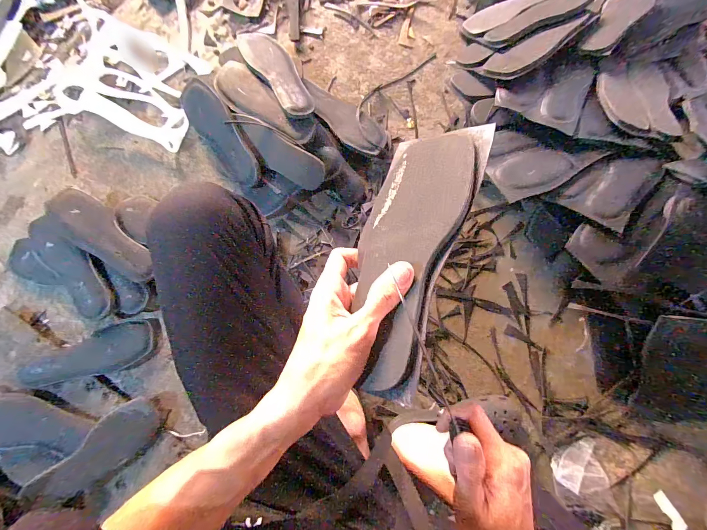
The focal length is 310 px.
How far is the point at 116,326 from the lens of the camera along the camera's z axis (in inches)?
24.65

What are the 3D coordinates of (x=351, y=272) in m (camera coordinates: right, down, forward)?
(-0.002, 0.008, 0.294)

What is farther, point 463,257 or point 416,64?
point 416,64

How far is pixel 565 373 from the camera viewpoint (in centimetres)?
63.6

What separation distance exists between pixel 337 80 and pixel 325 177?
261 millimetres

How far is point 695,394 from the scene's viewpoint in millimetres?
613

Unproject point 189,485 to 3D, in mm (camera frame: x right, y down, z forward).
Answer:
(-130, 175, 246)

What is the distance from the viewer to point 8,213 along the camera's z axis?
680 mm

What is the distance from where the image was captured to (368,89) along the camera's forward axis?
0.730 metres

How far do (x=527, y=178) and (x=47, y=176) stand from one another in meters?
1.039

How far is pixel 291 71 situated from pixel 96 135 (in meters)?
0.474

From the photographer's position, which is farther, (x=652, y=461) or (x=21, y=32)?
(x=21, y=32)

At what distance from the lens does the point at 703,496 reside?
0.597 meters

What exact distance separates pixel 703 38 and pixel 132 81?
4.416ft

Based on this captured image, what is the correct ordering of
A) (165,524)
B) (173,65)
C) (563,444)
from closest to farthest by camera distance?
(165,524) < (563,444) < (173,65)

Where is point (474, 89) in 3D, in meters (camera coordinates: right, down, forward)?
(0.258, -0.373, 0.661)

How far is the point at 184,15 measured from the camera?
2.390ft

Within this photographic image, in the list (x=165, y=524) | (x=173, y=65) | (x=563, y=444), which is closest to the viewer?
(x=165, y=524)

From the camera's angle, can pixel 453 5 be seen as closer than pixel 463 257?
No

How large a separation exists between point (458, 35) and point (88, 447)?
45.19 inches

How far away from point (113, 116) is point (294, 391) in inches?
30.98

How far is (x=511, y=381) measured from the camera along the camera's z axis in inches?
25.05

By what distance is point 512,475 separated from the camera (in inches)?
10.59
